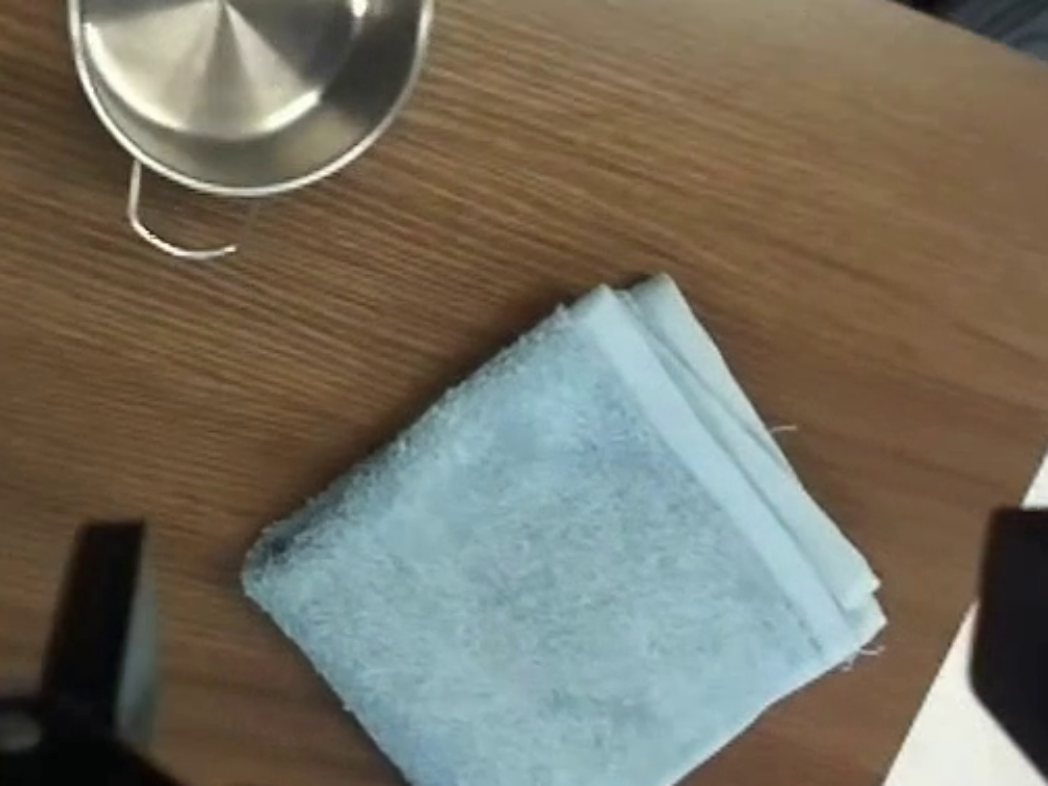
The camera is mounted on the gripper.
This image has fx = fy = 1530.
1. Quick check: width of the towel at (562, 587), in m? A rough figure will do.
0.17m
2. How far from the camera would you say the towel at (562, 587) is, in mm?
527mm
